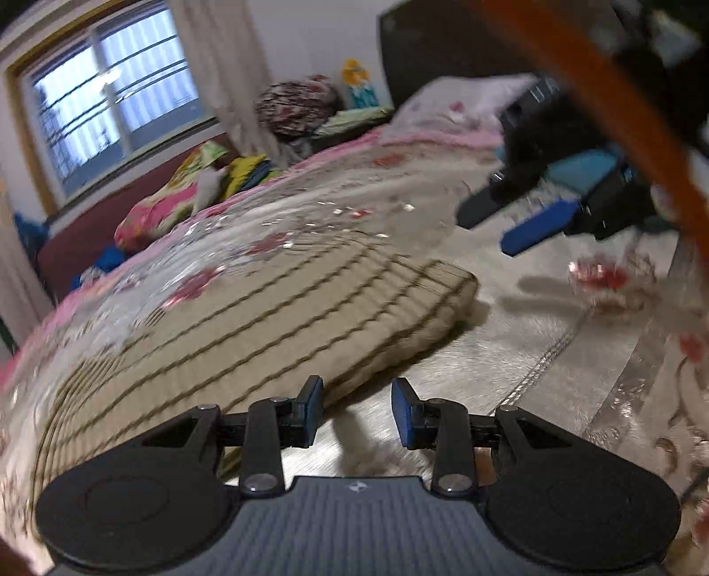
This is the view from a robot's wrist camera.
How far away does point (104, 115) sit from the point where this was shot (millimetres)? 1560 mm or so.
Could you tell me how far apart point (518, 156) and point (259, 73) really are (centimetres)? Roughly 245.1 cm.
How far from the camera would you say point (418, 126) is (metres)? It's roughly 0.835 m from the lens.
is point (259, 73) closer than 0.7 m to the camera no
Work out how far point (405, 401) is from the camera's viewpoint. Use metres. Depth: 0.115 m.
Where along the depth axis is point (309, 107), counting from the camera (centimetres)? Somewhere near 168.8 cm.
